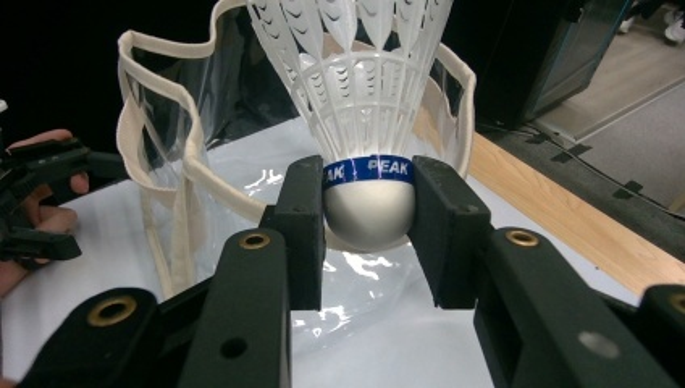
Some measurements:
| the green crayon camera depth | No green crayon visible. |
